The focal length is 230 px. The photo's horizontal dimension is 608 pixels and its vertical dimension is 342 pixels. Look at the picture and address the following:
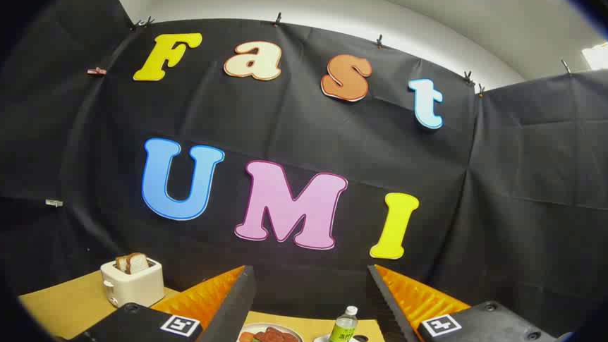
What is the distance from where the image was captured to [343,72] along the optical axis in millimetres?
843

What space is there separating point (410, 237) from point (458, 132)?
594mm

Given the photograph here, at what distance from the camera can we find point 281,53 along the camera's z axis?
2.715ft

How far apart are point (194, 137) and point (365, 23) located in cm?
105.9

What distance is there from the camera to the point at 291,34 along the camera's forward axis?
0.841 m

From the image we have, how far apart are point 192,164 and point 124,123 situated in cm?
41.9

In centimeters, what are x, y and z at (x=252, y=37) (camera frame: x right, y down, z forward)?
(-23.1, -66.2, 82.2)

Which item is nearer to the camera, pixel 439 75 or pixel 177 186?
pixel 177 186

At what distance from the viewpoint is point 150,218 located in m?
0.726

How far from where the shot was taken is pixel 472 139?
2.914ft

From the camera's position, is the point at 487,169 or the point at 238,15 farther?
the point at 238,15

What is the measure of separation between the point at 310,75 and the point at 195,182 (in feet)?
2.042

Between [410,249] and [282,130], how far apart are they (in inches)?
28.82

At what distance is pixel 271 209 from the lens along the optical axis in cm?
77.5

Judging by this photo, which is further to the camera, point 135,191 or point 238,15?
point 238,15

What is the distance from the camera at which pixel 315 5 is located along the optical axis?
944 mm

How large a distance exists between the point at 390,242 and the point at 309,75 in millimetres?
805

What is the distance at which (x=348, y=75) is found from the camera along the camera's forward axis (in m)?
0.845

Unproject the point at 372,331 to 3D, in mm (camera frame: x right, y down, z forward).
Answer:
(223, 624, 578)

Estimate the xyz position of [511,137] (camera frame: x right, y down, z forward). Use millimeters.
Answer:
(918, -186, 712)

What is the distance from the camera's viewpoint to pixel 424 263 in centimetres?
82.0
